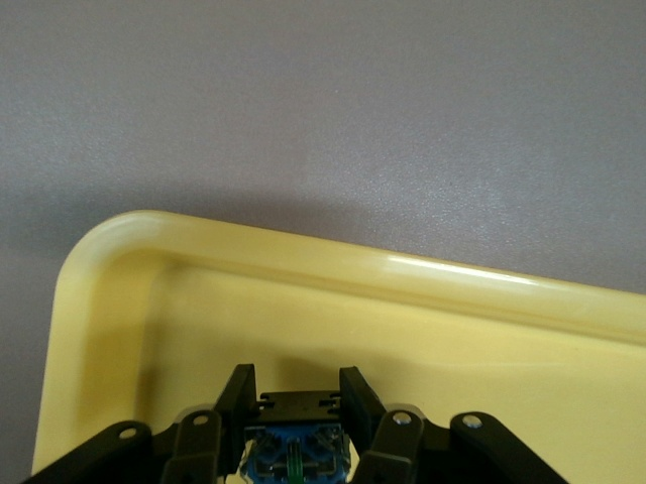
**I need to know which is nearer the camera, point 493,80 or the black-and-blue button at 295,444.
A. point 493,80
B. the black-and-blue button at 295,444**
B

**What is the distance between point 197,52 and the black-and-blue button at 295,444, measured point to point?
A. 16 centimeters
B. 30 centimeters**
A

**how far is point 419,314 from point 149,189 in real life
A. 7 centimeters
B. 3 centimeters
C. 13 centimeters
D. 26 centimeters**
C

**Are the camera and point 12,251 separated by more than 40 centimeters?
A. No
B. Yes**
A

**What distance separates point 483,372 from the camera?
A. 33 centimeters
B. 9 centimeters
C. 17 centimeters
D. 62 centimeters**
C

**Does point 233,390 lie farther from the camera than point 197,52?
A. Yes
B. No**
B

